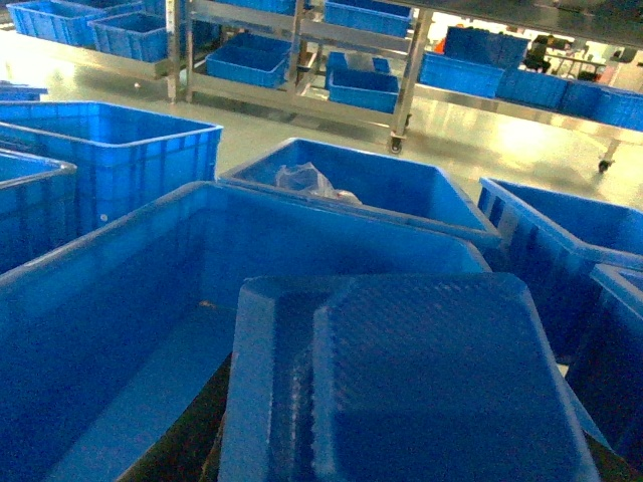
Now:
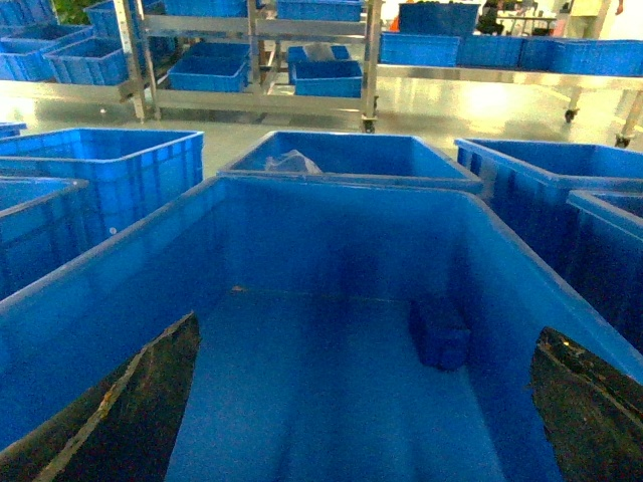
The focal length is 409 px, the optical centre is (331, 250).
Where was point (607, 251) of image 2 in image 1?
[627, 344]
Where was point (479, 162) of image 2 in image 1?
[501, 208]
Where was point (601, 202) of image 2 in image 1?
[628, 285]
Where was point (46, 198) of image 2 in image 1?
[22, 181]
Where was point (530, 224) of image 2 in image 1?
[545, 289]
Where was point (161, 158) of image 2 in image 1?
[170, 148]
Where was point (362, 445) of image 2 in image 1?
out of view
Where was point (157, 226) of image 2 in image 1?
[127, 237]
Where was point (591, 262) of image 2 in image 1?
[606, 350]
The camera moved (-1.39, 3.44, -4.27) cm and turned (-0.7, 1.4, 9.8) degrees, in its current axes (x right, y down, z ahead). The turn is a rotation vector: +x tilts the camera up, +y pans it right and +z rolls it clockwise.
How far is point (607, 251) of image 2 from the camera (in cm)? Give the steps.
Match in image 1: (627, 344)
Lens distortion: small
Without the rotation = (627, 344) rotated by (0.7, -1.4, -9.8) degrees = (622, 287)
Disparity in y = 287 − 251 = 36 px
Pixels from centre = 287 − 250 = 37 px
Depth = (focal length × move down − pixels from centre × move ahead) / disparity = (409 × 3.44 − 37 × (-4.27)) / 36 = (1406.96 − (-157.99)) / 36 = 1564.95 / 36 = 43.5 cm
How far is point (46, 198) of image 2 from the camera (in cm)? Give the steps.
Match in image 1: (22, 181)
Lens distortion: small
Without the rotation = (22, 181) rotated by (0.7, -1.4, -9.8) degrees = (-2, 230)
Disparity in x = -2 − 46 = -48 px
Pixels from centre = -2 − 331 = -333 px
Depth = (focal length × move right − pixels from centre × move ahead) / disparity = (409 × (-1.39) − (-333) × (-4.27)) / (-48) = (-568.51 − 1421.91) / (-48) = -1990.42 / (-48) = 41.5 cm
